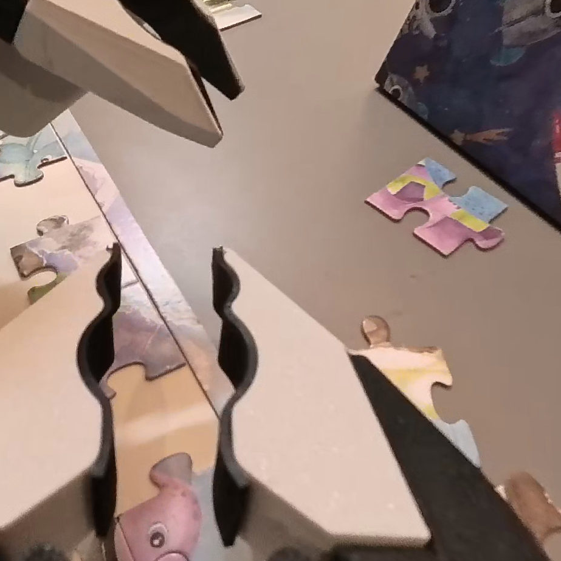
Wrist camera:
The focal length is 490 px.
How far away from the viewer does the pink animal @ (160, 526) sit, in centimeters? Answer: ~16 centimeters.
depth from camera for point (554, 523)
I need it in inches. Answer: ~7 inches.
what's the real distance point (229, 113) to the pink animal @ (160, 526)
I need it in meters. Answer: ~0.22 meters.
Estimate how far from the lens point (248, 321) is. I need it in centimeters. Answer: ~10 centimeters.
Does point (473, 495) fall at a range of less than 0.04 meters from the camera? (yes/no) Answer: No.
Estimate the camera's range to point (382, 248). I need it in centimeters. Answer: ~24 centimeters.
